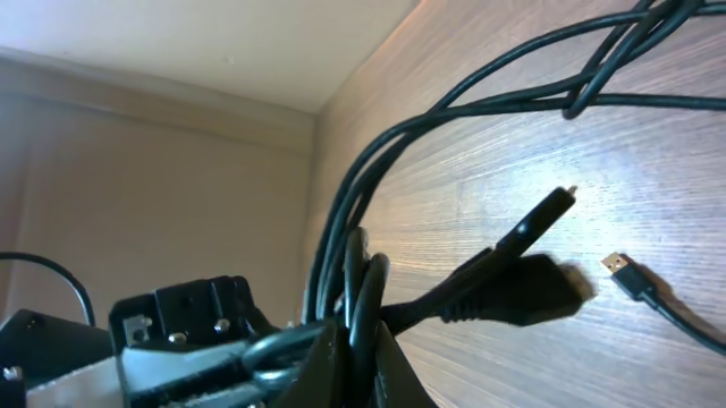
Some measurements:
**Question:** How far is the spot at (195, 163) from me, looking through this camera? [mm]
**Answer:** about 888 mm

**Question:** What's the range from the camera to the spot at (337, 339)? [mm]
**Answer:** about 79 mm

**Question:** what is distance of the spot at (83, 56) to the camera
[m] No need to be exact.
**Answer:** about 0.76 m

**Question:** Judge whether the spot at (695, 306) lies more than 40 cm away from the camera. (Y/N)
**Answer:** N

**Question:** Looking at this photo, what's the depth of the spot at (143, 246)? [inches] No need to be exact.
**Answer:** about 33 in

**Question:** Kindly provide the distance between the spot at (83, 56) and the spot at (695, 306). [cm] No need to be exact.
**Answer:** about 102 cm

